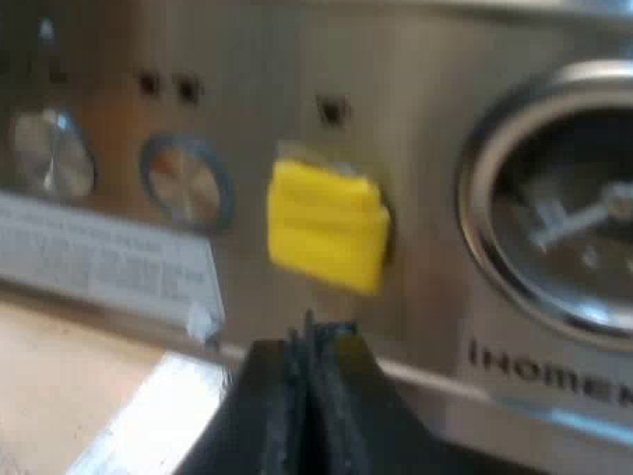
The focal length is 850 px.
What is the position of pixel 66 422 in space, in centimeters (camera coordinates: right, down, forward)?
(-14.0, 10.4, 47.8)

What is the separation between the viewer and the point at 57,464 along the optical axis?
0.46 metres

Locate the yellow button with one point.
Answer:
(323, 221)

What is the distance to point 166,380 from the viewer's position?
428mm

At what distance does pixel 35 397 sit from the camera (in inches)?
19.54

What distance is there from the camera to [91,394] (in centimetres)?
49.4

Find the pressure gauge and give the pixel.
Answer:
(605, 207)

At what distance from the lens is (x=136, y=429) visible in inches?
15.87

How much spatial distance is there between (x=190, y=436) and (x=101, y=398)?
11.5cm

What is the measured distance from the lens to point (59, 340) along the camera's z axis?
53.4 centimetres

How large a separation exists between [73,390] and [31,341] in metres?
0.06

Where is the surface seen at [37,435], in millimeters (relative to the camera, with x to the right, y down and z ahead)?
(-154, 109, 473)

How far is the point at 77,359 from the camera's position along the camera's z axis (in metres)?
0.52

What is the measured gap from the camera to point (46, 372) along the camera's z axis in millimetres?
512
